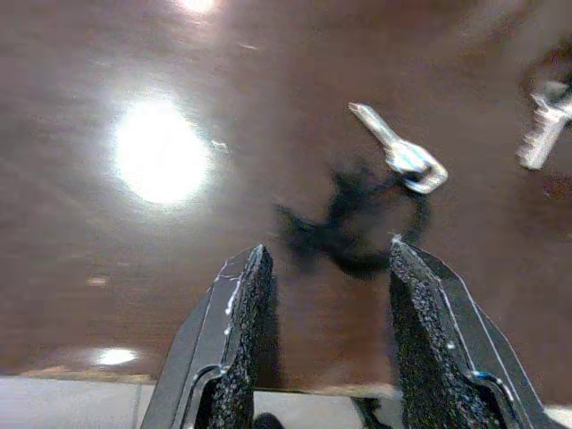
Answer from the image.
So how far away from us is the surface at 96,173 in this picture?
4.9 inches
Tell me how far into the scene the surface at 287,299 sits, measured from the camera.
4.6 inches
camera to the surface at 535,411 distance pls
2.3 inches
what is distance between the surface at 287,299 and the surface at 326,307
0.5 inches
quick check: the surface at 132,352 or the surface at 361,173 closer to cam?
The surface at 132,352
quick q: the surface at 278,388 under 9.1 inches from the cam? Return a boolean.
True
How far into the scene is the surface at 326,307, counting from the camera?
4.6 inches
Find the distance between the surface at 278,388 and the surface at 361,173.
3.1 inches
